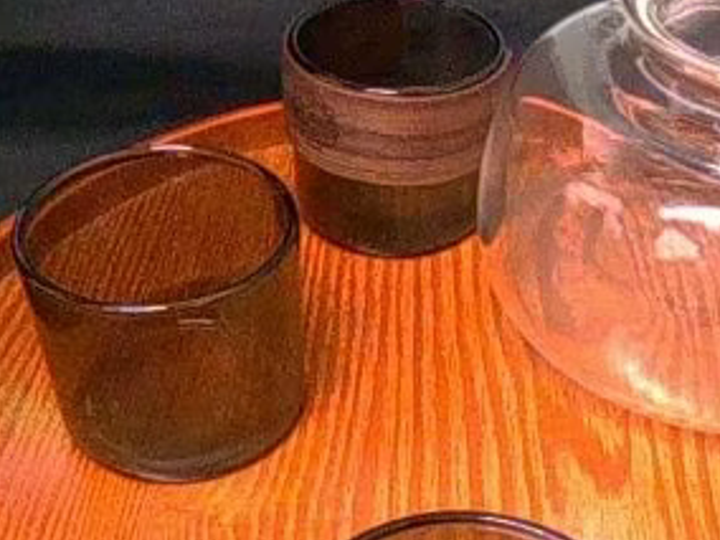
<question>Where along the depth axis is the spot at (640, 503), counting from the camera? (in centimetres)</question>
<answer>25 cm from the camera.</answer>
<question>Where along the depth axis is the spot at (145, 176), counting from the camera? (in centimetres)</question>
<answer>27 cm from the camera.</answer>
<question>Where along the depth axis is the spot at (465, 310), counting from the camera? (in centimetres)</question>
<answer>31 cm from the camera.</answer>
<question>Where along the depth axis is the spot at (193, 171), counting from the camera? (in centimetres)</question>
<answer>27 cm from the camera.</answer>
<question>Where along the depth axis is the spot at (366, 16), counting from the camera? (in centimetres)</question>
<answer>35 cm from the camera.</answer>
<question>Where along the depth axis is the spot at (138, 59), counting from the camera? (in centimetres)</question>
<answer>45 cm from the camera.</answer>
